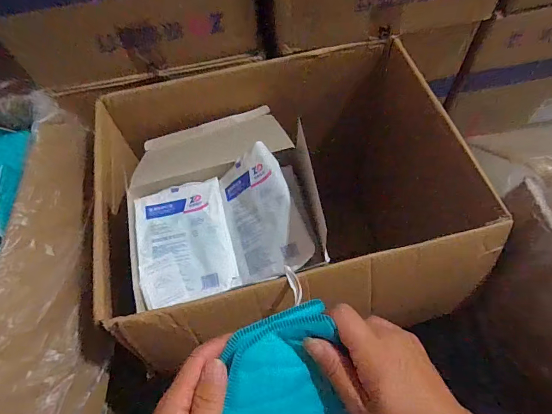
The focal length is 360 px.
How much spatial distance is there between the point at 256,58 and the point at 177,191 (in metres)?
0.30

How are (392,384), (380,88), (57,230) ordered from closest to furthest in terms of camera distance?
(392,384) → (57,230) → (380,88)

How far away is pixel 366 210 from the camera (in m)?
0.75

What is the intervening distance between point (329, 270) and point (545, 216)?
0.30m

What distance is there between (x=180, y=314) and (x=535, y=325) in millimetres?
468

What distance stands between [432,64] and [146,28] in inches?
22.32

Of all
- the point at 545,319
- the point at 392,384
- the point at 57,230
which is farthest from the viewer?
the point at 57,230

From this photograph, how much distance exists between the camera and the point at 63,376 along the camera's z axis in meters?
0.49

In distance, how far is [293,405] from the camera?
257 mm

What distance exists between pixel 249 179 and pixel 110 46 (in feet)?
1.13

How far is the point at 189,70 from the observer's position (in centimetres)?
68.2

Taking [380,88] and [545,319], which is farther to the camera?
[380,88]

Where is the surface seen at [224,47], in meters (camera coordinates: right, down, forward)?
(-0.093, -0.290, 0.651)

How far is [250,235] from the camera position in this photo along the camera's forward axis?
1.715ft

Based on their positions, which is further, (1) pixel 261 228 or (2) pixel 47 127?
(2) pixel 47 127

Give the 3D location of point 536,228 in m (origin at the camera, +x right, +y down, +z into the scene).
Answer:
(0.350, 0.030, 0.483)

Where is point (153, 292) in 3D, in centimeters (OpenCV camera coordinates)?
(-16.9, 11.7, 49.3)

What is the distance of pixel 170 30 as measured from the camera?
0.62 m

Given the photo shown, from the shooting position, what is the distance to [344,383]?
24.4 cm

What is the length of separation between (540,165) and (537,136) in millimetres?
171

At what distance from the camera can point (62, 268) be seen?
0.54 metres

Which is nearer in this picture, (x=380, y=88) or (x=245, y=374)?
(x=245, y=374)

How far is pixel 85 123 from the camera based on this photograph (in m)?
0.68
